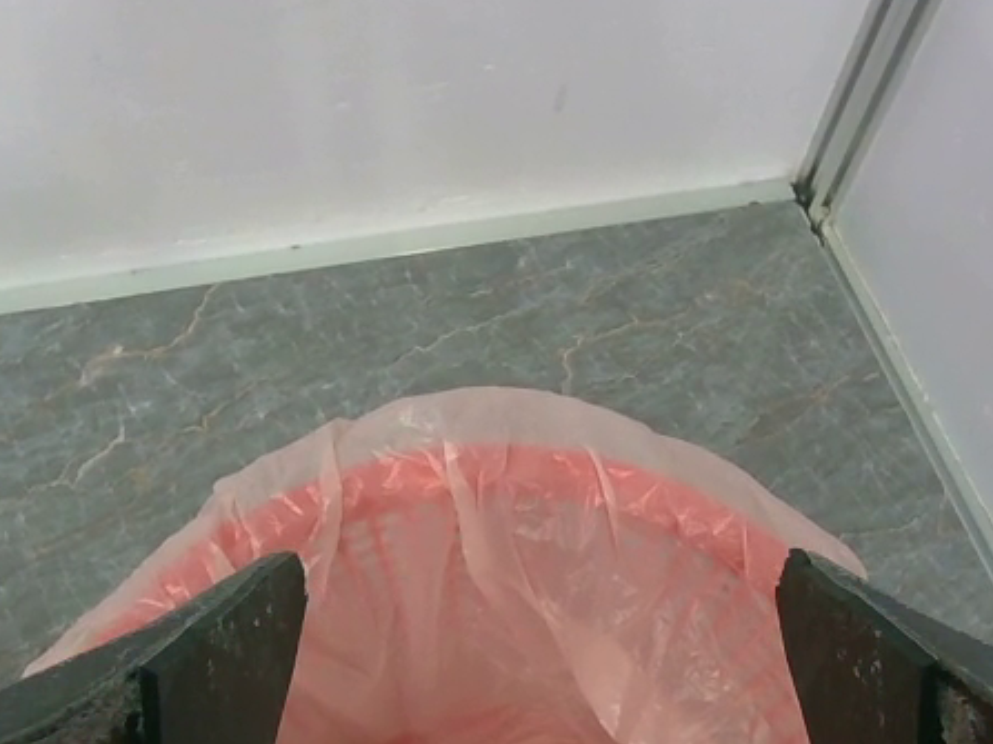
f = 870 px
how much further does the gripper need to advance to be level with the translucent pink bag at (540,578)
6.7cm
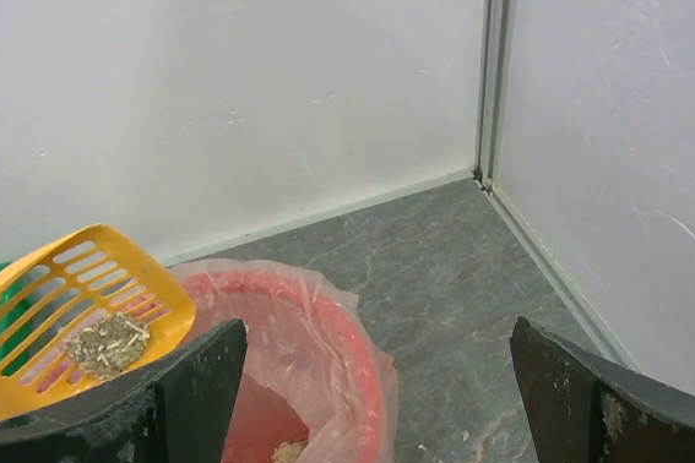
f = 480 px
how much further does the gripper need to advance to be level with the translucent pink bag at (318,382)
8.9cm
